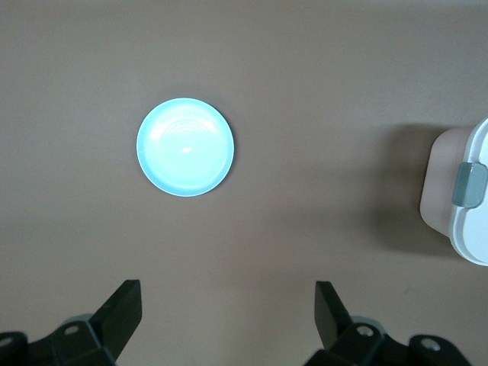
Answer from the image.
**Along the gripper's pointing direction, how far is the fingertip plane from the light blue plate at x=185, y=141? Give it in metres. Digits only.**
0.42

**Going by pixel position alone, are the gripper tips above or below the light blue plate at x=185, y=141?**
below

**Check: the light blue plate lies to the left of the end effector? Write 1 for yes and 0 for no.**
1

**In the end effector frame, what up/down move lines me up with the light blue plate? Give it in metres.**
0.11 up

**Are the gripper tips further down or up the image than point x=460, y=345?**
up

